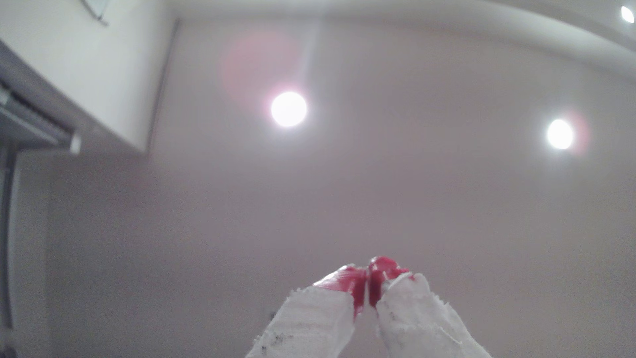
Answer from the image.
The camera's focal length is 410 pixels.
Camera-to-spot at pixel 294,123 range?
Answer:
1.31 meters.
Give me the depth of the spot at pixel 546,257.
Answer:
1.19 meters.
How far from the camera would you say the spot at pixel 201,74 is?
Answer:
1.36 meters.
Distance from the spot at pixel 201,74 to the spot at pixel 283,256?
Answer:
0.71 meters.
